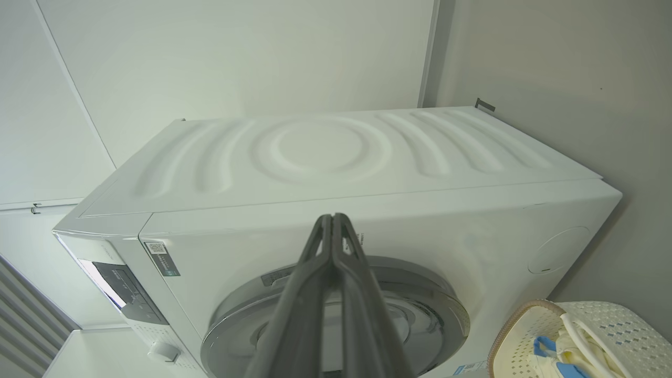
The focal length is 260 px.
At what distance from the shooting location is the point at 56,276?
1.04 m

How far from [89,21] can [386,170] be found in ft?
2.79

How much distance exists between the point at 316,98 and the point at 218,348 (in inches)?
27.91

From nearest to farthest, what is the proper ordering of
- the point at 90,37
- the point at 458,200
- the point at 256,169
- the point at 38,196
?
the point at 458,200 → the point at 256,169 → the point at 90,37 → the point at 38,196

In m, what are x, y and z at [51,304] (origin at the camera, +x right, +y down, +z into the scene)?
(-1.280, 0.528, 1.127)

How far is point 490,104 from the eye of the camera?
2.309 feet

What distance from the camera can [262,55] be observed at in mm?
753

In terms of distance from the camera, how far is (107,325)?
124.9 cm

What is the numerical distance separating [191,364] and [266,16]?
844 mm

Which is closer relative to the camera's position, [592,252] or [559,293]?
[592,252]

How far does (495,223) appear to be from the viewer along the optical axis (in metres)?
0.35

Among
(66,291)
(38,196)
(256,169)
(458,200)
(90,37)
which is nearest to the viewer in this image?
(458,200)

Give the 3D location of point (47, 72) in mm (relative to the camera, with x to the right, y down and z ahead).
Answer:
(-793, -323, 684)

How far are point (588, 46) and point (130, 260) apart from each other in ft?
2.58

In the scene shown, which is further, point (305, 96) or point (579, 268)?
point (305, 96)

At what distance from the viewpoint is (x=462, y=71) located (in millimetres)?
838

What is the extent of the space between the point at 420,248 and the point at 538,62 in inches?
20.00

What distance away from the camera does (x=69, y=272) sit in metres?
1.04

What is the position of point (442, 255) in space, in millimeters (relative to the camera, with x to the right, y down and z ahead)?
(160, 99, 385)

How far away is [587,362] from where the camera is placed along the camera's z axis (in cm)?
33.9

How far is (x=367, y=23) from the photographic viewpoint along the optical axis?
76.1 centimetres

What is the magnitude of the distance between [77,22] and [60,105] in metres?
0.25

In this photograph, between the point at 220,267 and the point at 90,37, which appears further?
the point at 90,37
